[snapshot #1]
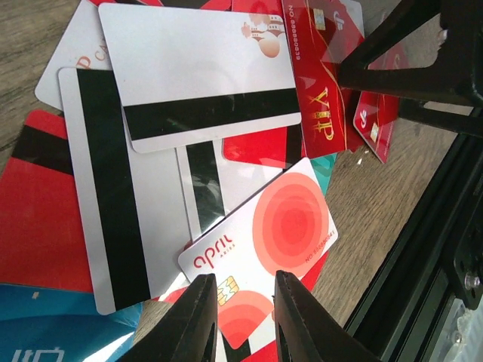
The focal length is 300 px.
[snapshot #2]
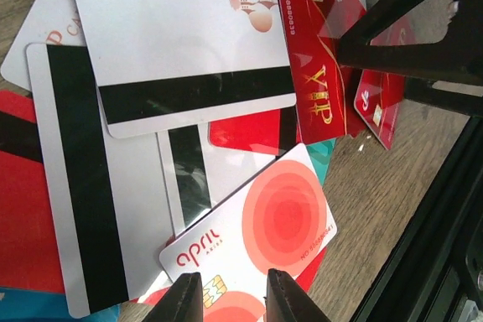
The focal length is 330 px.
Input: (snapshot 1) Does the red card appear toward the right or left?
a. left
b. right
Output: a. left
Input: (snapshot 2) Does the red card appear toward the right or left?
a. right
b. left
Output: b. left
